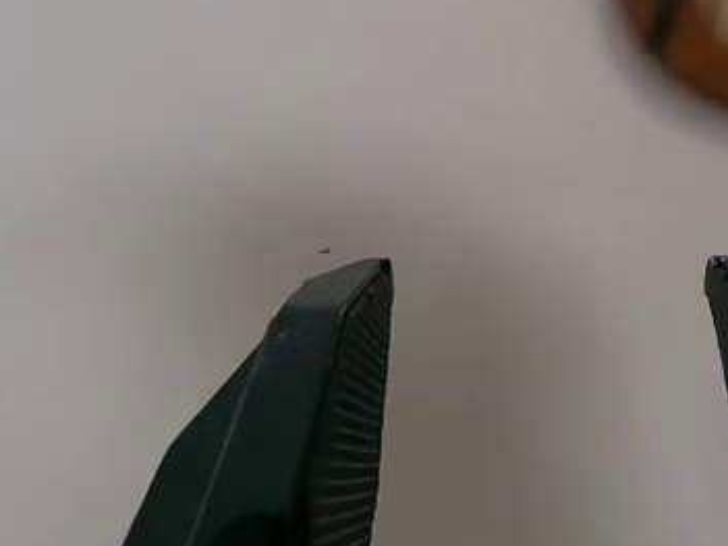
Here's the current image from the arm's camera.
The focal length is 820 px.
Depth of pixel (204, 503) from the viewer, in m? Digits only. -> 0.065
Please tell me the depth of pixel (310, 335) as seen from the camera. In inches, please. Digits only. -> 3.0
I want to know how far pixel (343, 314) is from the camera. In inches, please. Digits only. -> 3.1
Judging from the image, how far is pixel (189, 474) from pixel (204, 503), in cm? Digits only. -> 0.3
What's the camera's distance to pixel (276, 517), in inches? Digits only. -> 2.5
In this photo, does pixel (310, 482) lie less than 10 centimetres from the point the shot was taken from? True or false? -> True
